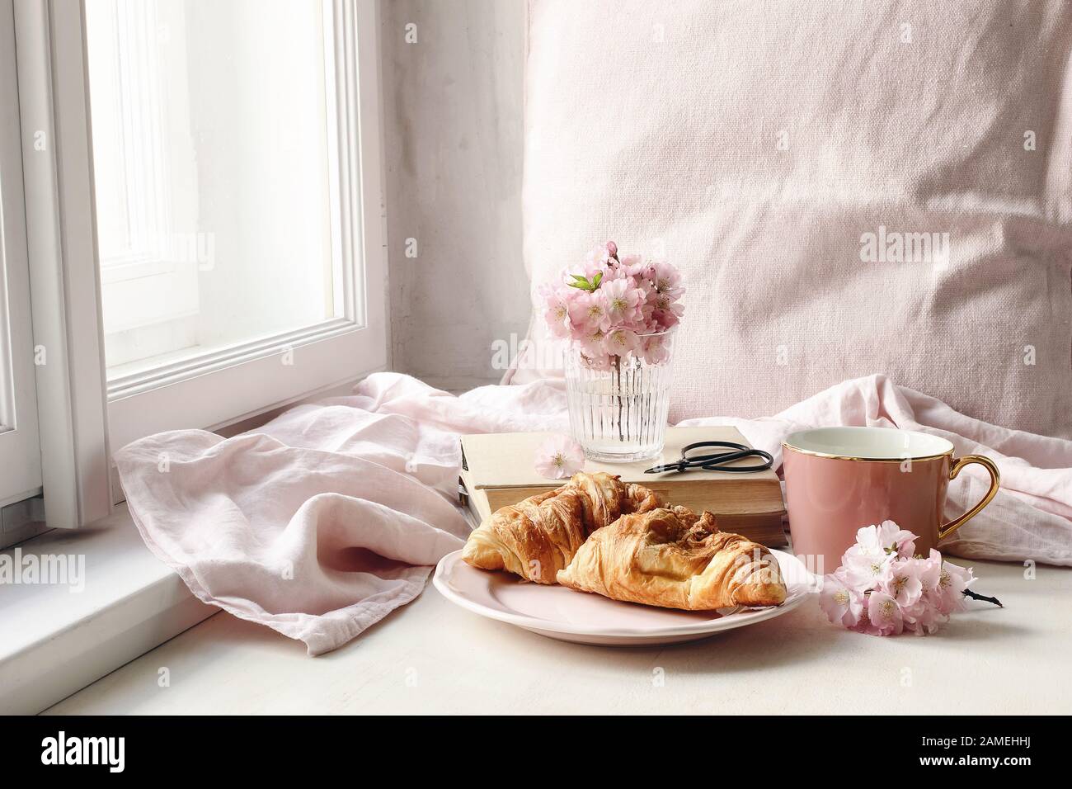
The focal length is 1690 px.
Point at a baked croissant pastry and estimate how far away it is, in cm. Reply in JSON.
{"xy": [674, 563], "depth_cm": 91.0}
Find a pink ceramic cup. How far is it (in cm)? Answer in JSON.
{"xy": [869, 488], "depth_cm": 97.1}
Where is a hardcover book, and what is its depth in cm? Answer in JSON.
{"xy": [688, 488], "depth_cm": 104.9}
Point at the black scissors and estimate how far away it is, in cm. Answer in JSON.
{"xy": [715, 459], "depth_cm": 108.0}
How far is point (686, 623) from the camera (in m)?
0.899
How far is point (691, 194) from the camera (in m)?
1.281
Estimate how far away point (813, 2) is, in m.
1.237
